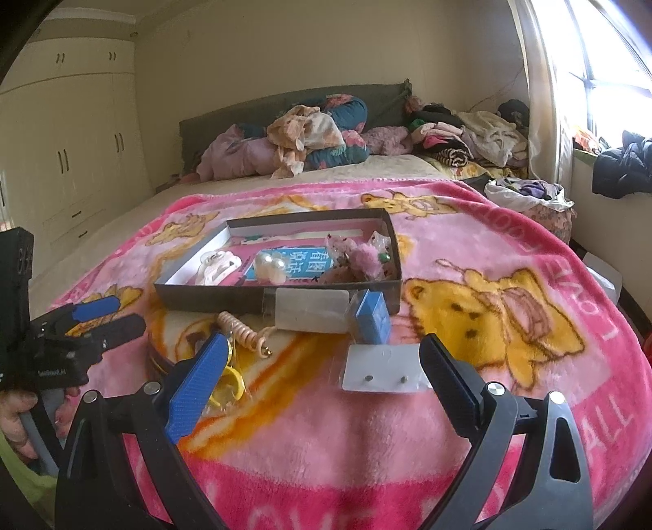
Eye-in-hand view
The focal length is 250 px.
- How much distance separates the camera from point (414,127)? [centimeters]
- 150cm
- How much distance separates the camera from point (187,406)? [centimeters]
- 7cm
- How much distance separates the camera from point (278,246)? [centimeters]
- 40cm
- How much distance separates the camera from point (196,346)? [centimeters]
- 22cm
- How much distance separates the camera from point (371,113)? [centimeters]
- 173cm
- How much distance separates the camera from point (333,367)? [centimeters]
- 20cm
